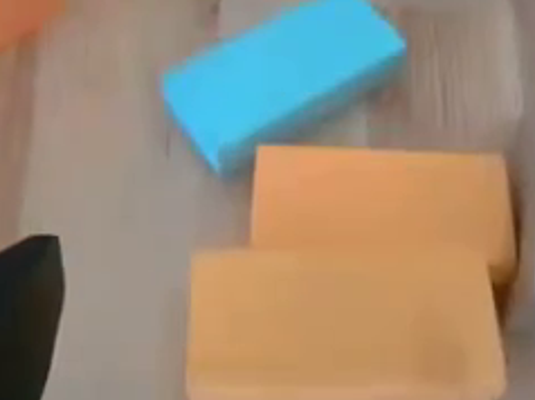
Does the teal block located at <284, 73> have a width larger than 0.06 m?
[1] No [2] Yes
1
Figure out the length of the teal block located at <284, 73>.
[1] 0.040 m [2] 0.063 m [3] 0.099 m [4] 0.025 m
2
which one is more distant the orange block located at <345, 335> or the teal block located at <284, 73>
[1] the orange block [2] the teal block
2
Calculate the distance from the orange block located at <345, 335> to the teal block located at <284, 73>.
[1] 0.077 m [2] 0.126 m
1
